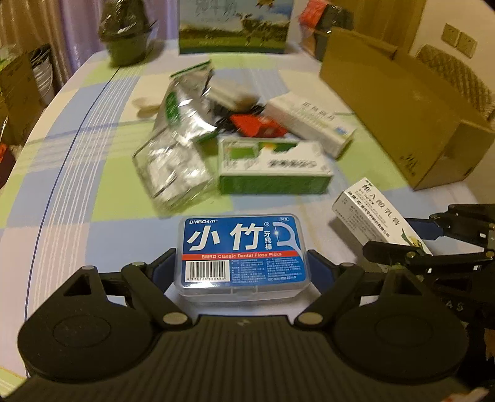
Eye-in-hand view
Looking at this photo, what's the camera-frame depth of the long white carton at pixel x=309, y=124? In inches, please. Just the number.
11.0
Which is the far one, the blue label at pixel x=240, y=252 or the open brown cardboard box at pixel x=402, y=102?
open brown cardboard box
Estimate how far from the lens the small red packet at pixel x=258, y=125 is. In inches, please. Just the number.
10.7
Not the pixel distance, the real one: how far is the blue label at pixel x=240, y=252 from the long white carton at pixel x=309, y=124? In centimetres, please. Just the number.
20.9
